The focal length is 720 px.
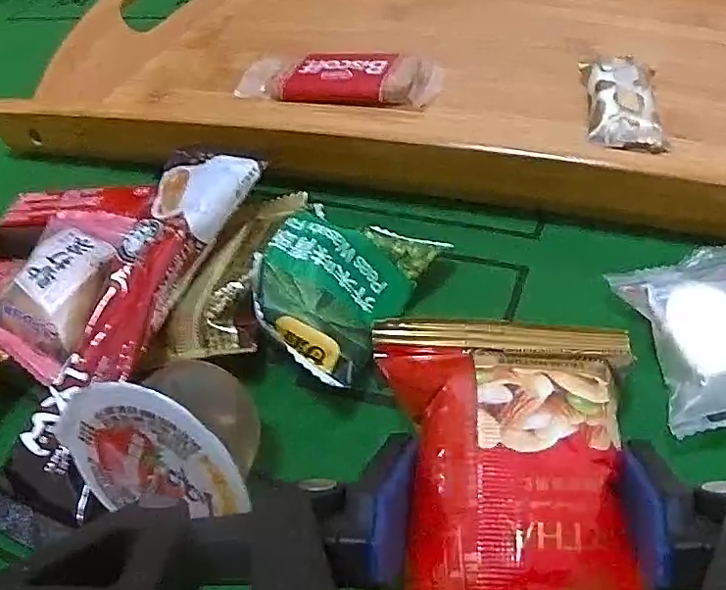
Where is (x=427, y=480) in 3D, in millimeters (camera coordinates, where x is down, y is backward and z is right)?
(34, -132, 11)

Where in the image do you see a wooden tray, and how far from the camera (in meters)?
[355, 141], 0.250 meters

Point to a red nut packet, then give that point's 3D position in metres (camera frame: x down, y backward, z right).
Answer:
(521, 484), at (0.034, -0.124, 0.027)

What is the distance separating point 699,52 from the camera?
31.7 cm

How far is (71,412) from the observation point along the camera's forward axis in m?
0.160

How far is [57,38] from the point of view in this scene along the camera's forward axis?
1.434 ft

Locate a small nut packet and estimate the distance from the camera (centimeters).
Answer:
(624, 107), 25.1 centimeters

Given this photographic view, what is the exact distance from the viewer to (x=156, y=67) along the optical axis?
0.353 m

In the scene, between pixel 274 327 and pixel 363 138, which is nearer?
pixel 274 327

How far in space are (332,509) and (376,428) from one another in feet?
0.302

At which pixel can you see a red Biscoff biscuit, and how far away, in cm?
(342, 79), 29.8 cm

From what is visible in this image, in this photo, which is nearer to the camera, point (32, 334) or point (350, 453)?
point (350, 453)

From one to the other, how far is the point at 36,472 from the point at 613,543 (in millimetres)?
146

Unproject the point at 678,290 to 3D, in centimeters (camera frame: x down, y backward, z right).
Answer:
(-0.1, -19.2, 8.8)

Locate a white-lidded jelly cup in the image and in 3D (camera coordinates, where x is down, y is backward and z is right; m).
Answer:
(149, 450), at (0.034, -0.158, -0.049)

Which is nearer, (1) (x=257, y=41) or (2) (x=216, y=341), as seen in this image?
(2) (x=216, y=341)

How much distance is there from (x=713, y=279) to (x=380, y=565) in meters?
0.145

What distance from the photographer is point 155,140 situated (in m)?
0.282

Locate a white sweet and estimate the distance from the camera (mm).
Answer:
(712, 342), 176 mm

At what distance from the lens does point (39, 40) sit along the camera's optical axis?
1.449 feet

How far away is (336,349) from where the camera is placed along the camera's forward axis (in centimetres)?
19.6

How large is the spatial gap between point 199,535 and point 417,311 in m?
0.138

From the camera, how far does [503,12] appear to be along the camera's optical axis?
1.178ft
